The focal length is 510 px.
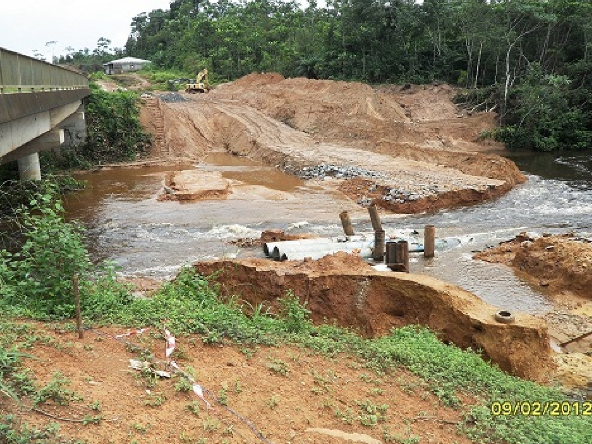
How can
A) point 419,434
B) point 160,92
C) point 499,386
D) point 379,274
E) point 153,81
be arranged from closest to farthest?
point 419,434 → point 499,386 → point 379,274 → point 160,92 → point 153,81

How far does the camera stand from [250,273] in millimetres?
10435

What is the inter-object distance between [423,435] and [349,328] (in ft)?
13.5

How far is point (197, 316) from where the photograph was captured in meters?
7.14

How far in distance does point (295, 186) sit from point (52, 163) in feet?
43.3

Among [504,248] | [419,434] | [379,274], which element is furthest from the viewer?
[504,248]

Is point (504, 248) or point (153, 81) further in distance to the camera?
point (153, 81)

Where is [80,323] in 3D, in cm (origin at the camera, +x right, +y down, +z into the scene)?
(-249, 117, 597)

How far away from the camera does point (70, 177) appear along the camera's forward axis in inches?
850

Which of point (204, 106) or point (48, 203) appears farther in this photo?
point (204, 106)

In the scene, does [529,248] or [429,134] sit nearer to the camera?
[529,248]

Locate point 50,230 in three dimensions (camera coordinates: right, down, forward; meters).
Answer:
(-3.39, 0.12, 7.14)

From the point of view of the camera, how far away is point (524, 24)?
37377 mm

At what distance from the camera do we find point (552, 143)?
35451 millimetres

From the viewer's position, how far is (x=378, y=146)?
104 feet

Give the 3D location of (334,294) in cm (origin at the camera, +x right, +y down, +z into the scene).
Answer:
(75, 139, 990)

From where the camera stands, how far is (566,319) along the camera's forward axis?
37.8ft

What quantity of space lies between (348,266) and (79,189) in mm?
17278

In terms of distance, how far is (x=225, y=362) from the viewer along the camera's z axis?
6115mm

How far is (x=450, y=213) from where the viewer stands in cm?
2015

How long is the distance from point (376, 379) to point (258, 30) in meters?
56.5

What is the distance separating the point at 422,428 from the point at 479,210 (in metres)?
16.2

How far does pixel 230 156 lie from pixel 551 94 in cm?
2215
